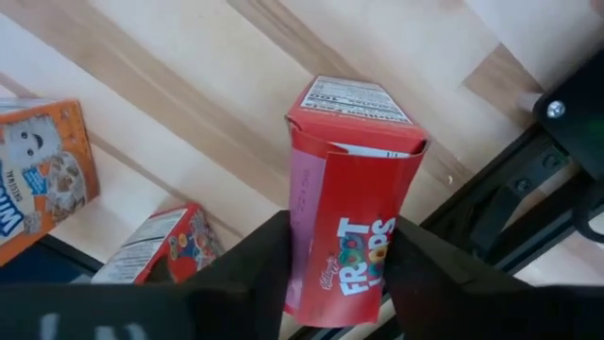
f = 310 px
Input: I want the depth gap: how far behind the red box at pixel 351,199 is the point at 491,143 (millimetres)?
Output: 129
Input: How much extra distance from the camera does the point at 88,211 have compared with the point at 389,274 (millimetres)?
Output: 145
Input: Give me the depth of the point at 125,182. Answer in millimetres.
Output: 230
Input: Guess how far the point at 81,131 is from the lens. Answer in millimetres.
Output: 206
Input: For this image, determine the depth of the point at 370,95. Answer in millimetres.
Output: 135
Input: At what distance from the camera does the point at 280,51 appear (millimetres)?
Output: 190
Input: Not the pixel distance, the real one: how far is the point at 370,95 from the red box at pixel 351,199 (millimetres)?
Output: 70
